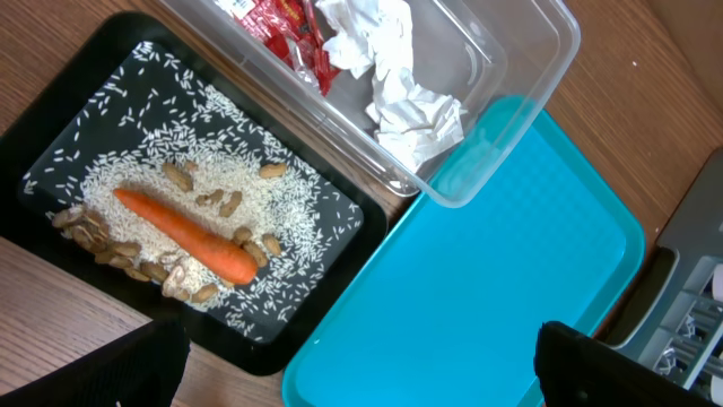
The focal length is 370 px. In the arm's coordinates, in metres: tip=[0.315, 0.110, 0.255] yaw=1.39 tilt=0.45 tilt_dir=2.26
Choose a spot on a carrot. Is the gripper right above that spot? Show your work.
Carrot: pixel (221, 256)
Going straight down, the gripper lands at: (278, 208)
Gap right in the picture ≈ -0.048 m
Gap up in the picture ≈ -0.036 m
Picture right, in the arm's axes = (cos(yaw), sin(yaw)) = (cos(1.39), sin(1.39)) = (0.180, 0.984)
Picture up, in the arm's axes = (-sin(yaw), cos(yaw)) = (-0.984, 0.180)
Move = gap right × picture right + gap up × picture up = -0.048 × (0.180, 0.984) + (-0.036) × (-0.984, 0.180) = (0.027, -0.054) m
Target = tip + move = (0.315, 0.110) + (0.027, -0.054) = (0.342, 0.056) m
Length of the move = √(0.027² + (-0.054)²) = 0.060 m
Lined up (within 0.02 m)? 0.060 ≥ 0.02, so no
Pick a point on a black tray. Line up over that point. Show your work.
Black tray: pixel (129, 28)
Going straight down, the gripper lands at: (278, 208)
Gap right in the picture ≈ -0.113 m
Gap up in the picture ≈ 0.144 m
Picture right, in the arm's axes = (cos(yaw), sin(yaw)) = (cos(1.39), sin(1.39)) = (0.180, 0.984)
Picture up, in the arm's axes = (-sin(yaw), cos(yaw)) = (-0.984, 0.180)
Move = gap right × picture right + gap up × picture up = -0.113 × (0.180, 0.984) + 0.144 × (-0.984, 0.180) = (-0.162, -0.085) m
Target = tip + move = (0.315, 0.110) + (-0.162, -0.085) = (0.153, 0.025) m
Length of the move = √((-0.162)² + (-0.085)²) = 0.183 m
Lined up to begin with (within 0.02 m)? 0.183 ≥ 0.02, so no
